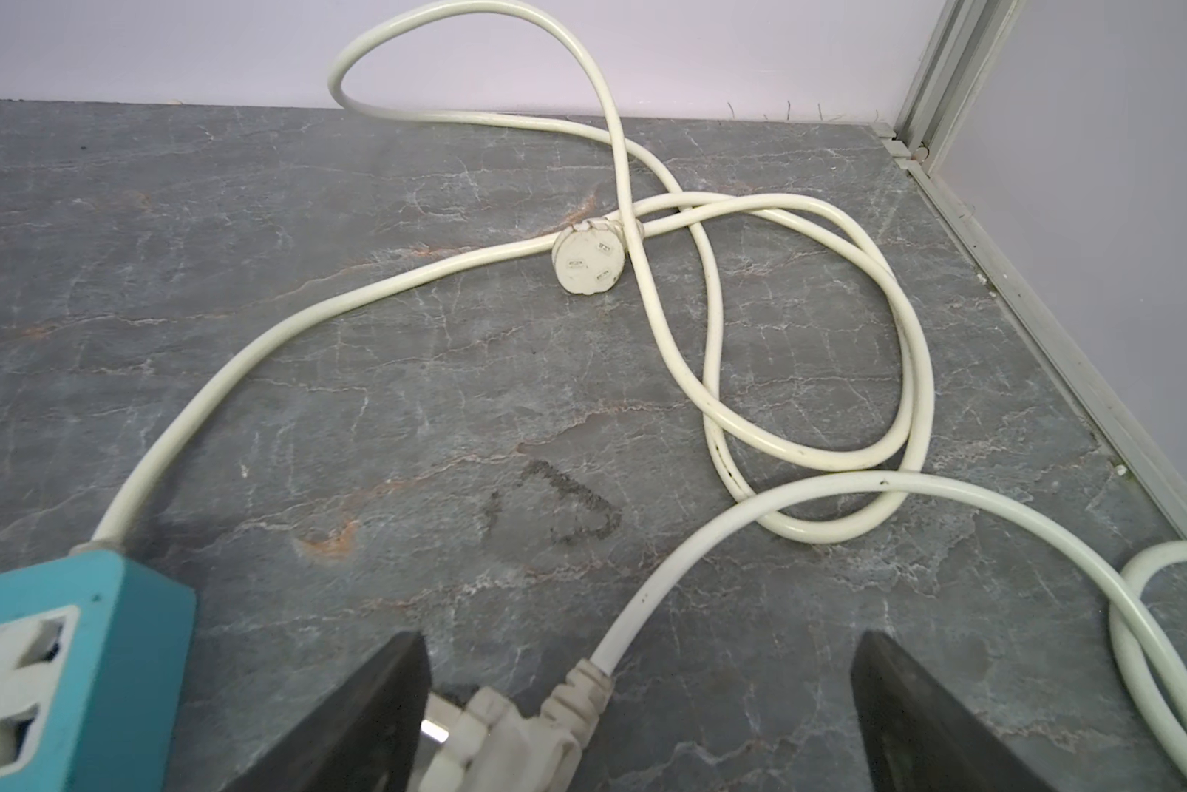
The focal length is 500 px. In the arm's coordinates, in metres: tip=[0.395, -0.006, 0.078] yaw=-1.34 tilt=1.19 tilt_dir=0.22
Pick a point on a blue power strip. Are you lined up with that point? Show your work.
Blue power strip: pixel (52, 644)
Going straight down, the gripper lands at: (626, 724)
Error right in the image ≈ -0.136 m
Error up in the image ≈ 0.010 m
Image right, in the arm's axes = (cos(yaw), sin(yaw)) = (cos(-1.34), sin(-1.34)) = (0.229, -0.973)
Image up, in the arm's axes = (-sin(yaw), cos(yaw)) = (0.973, 0.229)
Move = error right × image right + error up × image up = -0.136 × (0.229, -0.973) + 0.010 × (0.973, 0.229) = (-0.021, 0.135) m
Goal = tip + move = (0.395, -0.006) + (-0.021, 0.135) = (0.374, 0.129) m
Length of the move = √((-0.021)² + 0.135²) = 0.137 m
Lined up (within 0.02 m)? 0.137 ≥ 0.02, so no
